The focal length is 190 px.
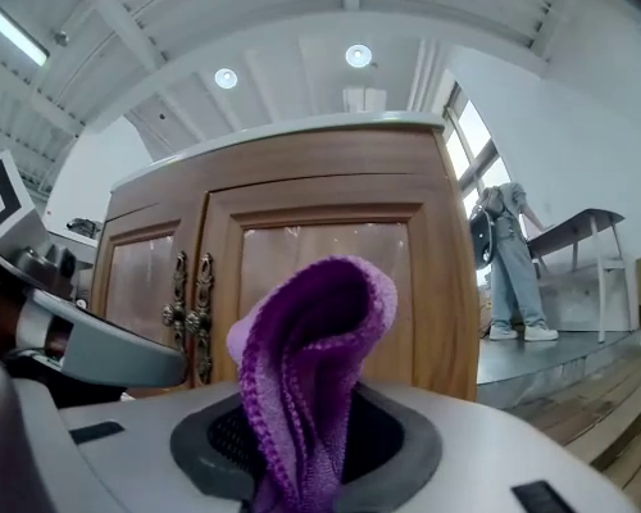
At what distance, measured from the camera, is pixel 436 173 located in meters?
0.189

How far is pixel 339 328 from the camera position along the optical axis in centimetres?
7.8

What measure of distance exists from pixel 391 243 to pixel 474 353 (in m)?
0.130

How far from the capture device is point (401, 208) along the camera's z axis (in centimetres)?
18.3

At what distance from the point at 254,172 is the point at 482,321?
2079 millimetres

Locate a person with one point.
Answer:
(512, 260)

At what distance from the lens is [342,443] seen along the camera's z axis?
0.211 feet

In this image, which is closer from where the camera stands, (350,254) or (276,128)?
(350,254)

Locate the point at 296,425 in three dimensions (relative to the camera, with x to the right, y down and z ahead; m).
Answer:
(-0.008, 0.065, 0.058)

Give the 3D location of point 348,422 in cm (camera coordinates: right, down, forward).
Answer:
(1.4, 7.5, 7.0)

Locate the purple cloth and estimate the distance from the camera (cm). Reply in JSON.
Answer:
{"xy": [304, 395], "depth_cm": 6.6}

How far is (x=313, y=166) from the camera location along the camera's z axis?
8.18 inches

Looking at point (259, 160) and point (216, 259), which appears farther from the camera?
point (259, 160)

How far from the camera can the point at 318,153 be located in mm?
212

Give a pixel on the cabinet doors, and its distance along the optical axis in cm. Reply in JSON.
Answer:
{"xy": [263, 264], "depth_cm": 19.1}

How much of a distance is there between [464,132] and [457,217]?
15.083 feet

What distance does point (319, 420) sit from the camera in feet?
0.222

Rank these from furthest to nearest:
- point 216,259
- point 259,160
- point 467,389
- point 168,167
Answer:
point 168,167, point 259,160, point 216,259, point 467,389

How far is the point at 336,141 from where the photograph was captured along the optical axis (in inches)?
8.42

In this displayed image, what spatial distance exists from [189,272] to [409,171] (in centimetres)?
26.5
